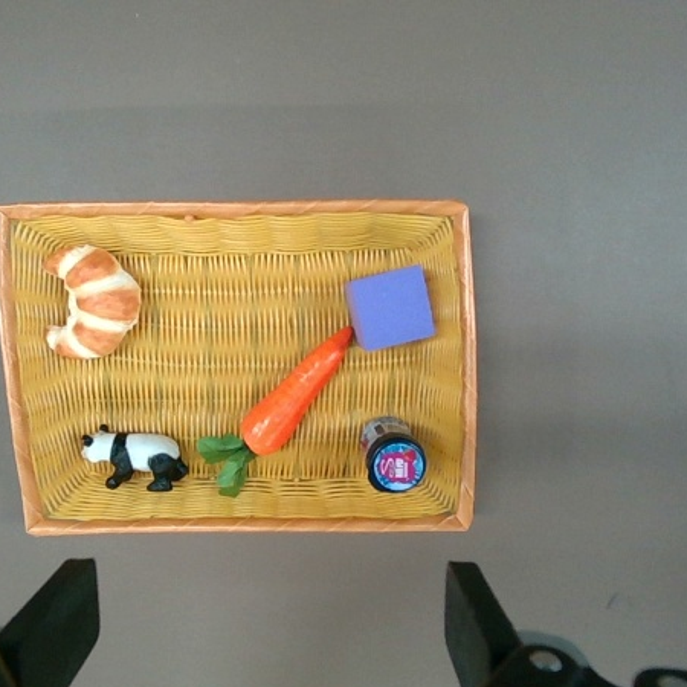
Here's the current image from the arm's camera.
Operator: you're the gripper. is the orange toy carrot less than 20 centimetres from your fingertips? Return a boolean.
Robot: False
Operator: Am I, at my fingertips, closer than 70 centimetres to the croissant toy? Return a boolean.
Robot: True
Operator: What is the depth value of the basket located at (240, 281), in centimeters? Roughly is fine.
Robot: 55
